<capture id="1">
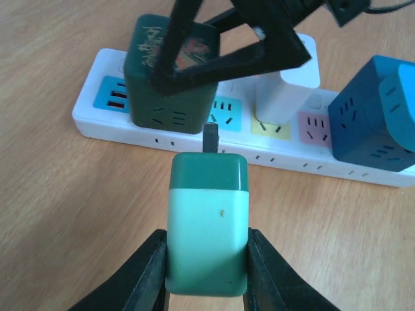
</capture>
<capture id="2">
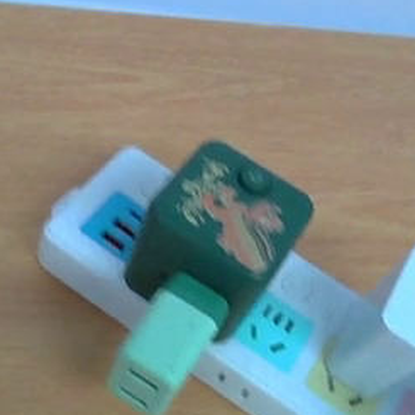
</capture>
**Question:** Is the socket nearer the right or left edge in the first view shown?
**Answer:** Left.

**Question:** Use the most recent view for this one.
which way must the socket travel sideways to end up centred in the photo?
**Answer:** Left.

